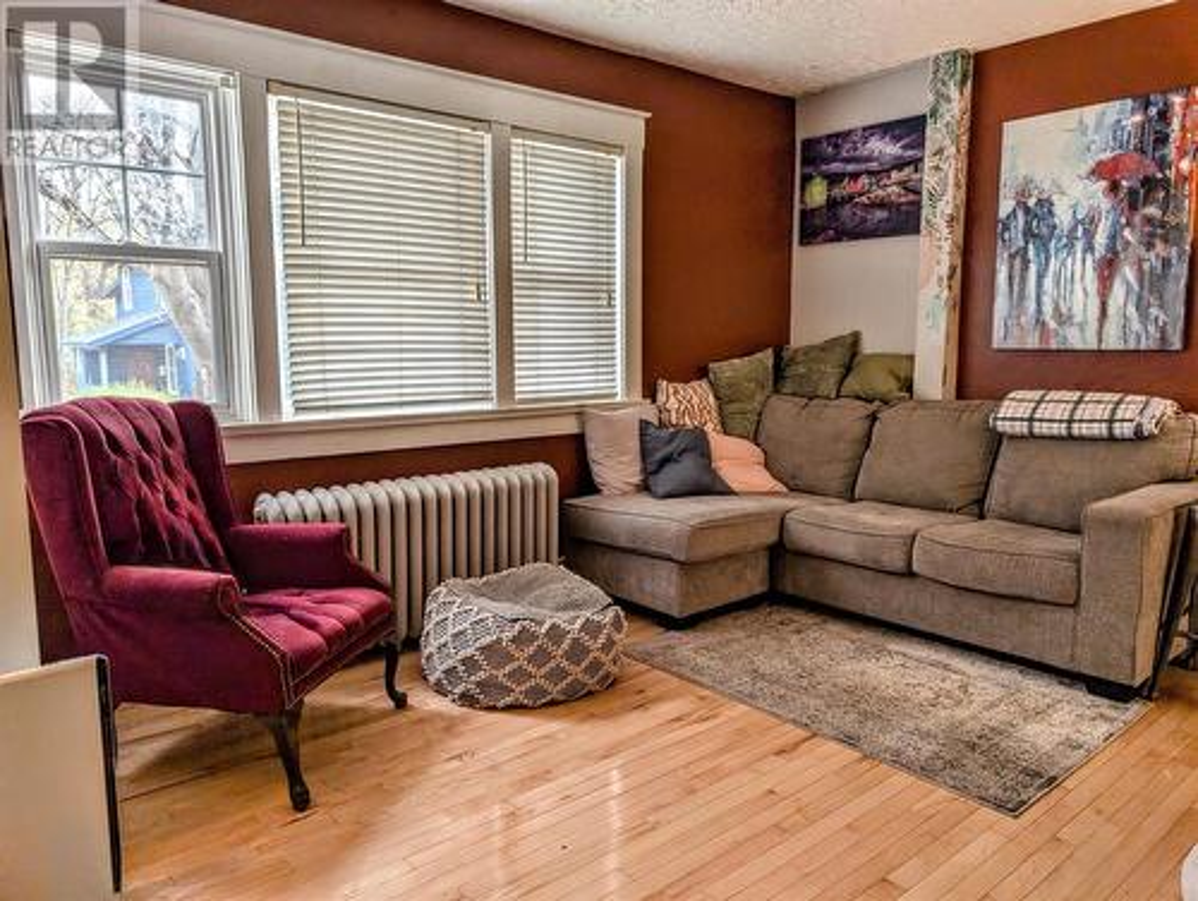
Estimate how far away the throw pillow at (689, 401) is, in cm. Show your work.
Opposite edges: (656, 405), (718, 405)
True size ≈ 31.7 cm
Size in the image = 718 - 656 = 62 px
Focal length ≈ 830 px
Depth = focal length · true size / size in the image = 830 · 31.7 / 62 = 424.4 cm
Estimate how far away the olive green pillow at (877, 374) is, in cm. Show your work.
Opposite edges: (843, 381), (913, 381)
True size ≈ 35.6 cm
Size in the image = 913 - 843 = 70 px
Depth = focal length · true size / size in the image = 830 · 35.6 / 70 = 422.1 cm
